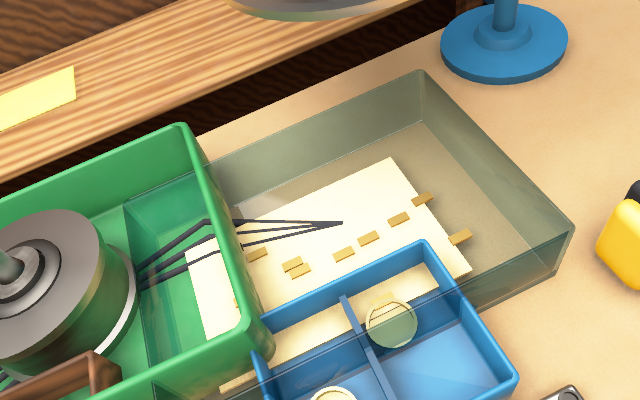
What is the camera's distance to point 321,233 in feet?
2.643

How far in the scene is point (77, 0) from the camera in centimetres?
133.7

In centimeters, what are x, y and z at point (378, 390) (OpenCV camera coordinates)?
(8.2, 26.6, 64.7)

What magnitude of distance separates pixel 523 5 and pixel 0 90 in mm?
1426

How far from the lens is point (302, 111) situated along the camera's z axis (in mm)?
1027

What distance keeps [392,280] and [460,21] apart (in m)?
0.666

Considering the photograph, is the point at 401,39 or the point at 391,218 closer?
the point at 391,218

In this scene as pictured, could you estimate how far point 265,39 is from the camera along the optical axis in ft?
4.005

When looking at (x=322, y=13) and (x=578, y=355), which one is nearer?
(x=322, y=13)

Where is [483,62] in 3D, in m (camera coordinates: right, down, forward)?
(0.340, -0.286, 0.964)

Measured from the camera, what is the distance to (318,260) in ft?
2.543

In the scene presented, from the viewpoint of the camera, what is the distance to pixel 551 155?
82.5cm

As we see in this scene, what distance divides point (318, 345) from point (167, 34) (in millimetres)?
1045

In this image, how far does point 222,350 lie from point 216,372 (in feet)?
0.201

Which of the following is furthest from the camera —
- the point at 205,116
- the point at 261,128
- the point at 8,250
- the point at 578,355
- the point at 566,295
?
the point at 205,116

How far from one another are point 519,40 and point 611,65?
0.598 ft

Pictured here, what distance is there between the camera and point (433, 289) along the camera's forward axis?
70.7cm

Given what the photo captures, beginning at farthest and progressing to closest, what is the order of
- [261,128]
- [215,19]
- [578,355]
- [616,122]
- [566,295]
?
[215,19], [261,128], [616,122], [566,295], [578,355]

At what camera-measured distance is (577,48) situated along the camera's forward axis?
3.174ft

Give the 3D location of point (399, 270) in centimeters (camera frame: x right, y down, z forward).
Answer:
(12.4, 11.0, 72.4)

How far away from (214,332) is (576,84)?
821mm

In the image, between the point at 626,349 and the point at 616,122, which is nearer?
the point at 626,349

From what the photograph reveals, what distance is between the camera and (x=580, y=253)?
27.93 inches
